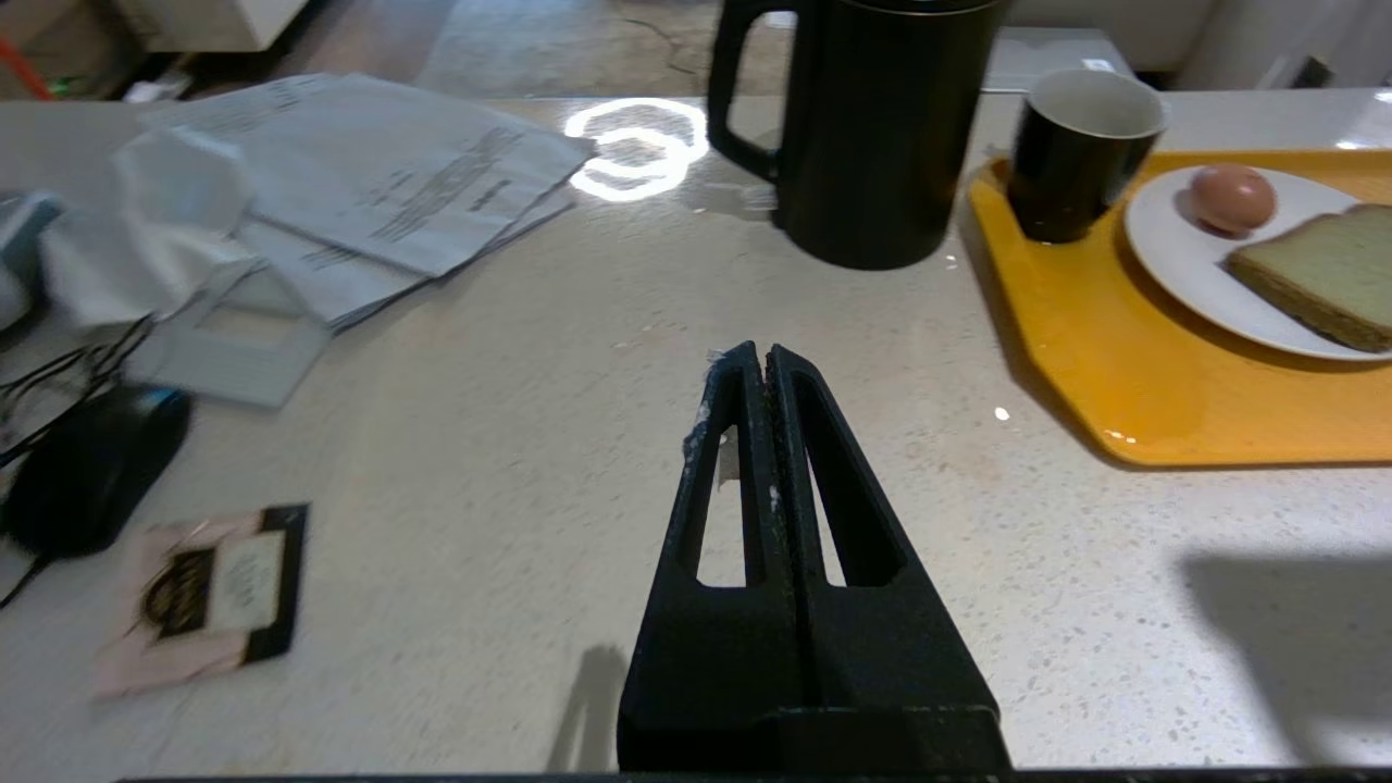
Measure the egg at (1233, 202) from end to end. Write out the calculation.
Real span ~ 5.0 cm
Opposite edges: (1233, 164), (1233, 233)
Span in the image = 233 - 164 = 69 px
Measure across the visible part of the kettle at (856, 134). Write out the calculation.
Real span ~ 17.3 cm
Opposite edges: (708, 134), (969, 134)
Span in the image = 969 - 708 = 261 px
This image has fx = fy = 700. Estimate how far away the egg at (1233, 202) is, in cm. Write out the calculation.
Distance = focal length * real span / span in the image = 700 * 5.0 / 69 = 50.7 cm
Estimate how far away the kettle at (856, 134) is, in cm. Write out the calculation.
Distance = focal length * real span / span in the image = 700 * 17.3 / 261 = 46.4 cm
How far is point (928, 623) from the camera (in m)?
0.08
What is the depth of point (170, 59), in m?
2.43
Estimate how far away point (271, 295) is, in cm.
50.1
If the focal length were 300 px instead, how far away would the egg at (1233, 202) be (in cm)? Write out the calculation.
Distance = focal length * real span / span in the image = 300 * 5.0 / 69 = 21.7 cm
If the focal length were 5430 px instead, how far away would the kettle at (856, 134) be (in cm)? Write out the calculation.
Distance = focal length * real span / span in the image = 5430 * 17.3 / 261 = 359.9 cm
